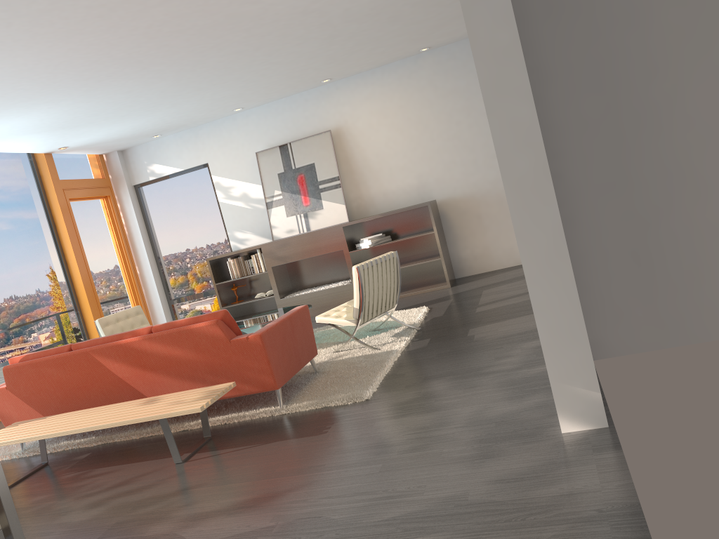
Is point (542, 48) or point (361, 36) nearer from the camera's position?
point (542, 48)

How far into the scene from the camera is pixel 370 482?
10.1 feet

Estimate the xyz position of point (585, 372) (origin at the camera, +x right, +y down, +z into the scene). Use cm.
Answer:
(109, 52, 299)

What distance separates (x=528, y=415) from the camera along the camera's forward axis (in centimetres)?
339

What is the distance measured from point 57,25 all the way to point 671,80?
164 inches

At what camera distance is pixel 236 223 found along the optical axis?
31.6 feet

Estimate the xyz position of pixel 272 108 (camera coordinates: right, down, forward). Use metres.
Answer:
(-1.28, -2.30, 9.19)

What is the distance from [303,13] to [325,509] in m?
4.39

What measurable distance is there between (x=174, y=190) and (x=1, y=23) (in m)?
5.69

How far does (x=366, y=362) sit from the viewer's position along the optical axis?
525 centimetres

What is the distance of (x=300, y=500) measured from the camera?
10.1ft

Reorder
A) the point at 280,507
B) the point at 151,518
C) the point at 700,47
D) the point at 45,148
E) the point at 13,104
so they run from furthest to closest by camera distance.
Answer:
the point at 45,148 → the point at 13,104 → the point at 700,47 → the point at 151,518 → the point at 280,507

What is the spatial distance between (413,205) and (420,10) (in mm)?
2601

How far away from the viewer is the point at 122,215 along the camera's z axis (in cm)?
998

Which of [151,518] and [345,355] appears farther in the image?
[345,355]

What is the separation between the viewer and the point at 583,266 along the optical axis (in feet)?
12.9

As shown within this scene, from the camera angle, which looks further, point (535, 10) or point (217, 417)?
point (217, 417)

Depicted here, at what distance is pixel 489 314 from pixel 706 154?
2.78 meters

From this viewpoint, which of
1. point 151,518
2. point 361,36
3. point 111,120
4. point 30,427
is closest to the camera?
point 151,518

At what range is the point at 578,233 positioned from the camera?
3.89 m

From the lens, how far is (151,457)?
171 inches

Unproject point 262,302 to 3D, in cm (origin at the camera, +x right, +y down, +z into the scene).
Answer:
(-149, 58, 955)

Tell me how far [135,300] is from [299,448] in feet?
22.8
